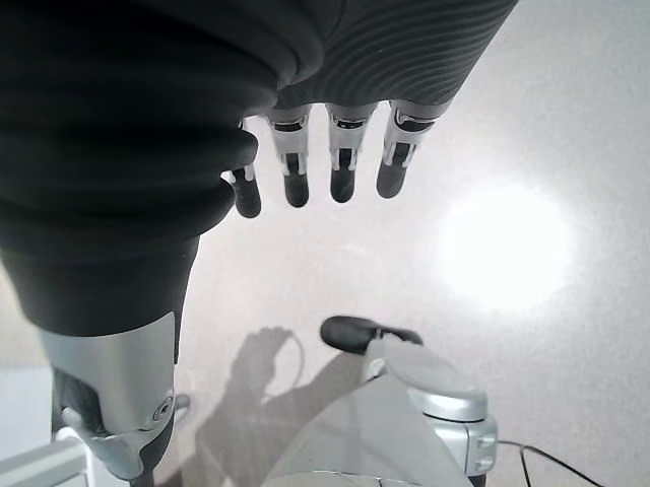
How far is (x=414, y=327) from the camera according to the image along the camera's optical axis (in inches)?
19.15

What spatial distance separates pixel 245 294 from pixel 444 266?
0.345 metres

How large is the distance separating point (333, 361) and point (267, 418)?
0.507 ft

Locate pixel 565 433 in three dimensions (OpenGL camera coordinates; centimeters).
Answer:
(34.1, -25.8, -42.8)

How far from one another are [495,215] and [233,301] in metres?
0.460

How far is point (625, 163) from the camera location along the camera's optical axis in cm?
42.2

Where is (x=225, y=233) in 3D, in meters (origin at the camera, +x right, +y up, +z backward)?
(-0.177, 0.026, -0.587)

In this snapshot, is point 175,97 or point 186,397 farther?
point 186,397

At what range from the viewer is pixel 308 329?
0.534 m

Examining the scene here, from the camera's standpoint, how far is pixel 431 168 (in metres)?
0.498

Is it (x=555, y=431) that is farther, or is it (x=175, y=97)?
(x=555, y=431)

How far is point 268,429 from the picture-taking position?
0.536 meters

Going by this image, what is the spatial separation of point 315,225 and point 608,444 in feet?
1.708

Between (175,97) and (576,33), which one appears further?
(576,33)

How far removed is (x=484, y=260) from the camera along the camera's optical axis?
0.466 m

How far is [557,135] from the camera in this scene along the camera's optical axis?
450 mm

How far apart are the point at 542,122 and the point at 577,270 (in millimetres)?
220

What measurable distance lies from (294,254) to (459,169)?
0.304m

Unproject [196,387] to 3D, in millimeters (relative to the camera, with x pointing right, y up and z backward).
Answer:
(-226, -256, -573)

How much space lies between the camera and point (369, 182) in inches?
20.59

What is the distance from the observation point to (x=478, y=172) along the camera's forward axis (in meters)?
0.477
